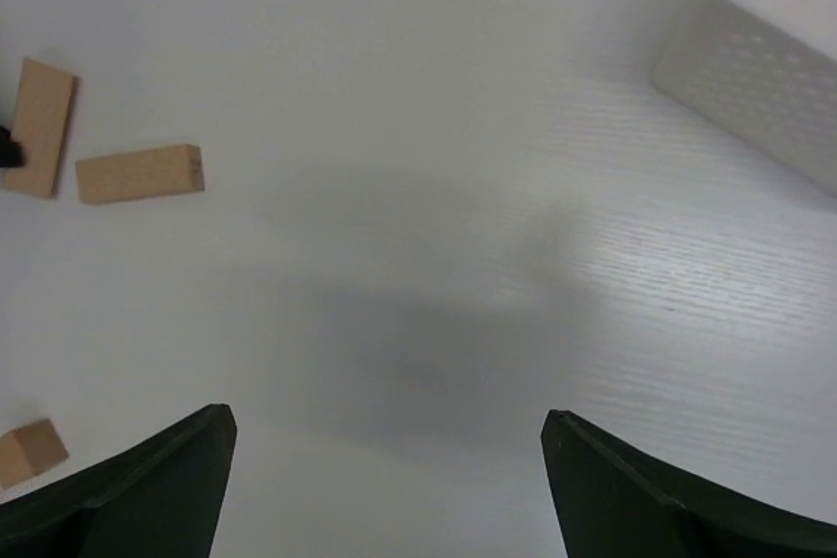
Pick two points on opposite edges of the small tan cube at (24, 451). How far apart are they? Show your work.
Physical size ≈ 3.1 cm
Opposite edges: (13, 429), (36, 474)
Apparent size = √((36 - 13)² + (474 - 429)²) = 51 px
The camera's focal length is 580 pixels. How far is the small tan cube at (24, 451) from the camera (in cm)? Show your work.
Distance = focal length × physical size / apparent size = 580 × 3.1 / 51 = 35.3 cm
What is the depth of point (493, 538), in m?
0.31
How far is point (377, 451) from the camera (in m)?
0.32
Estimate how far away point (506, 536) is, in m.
0.31
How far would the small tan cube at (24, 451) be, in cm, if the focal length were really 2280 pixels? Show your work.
Distance = focal length × physical size / apparent size = 2280 × 3.1 / 51 = 138.6 cm
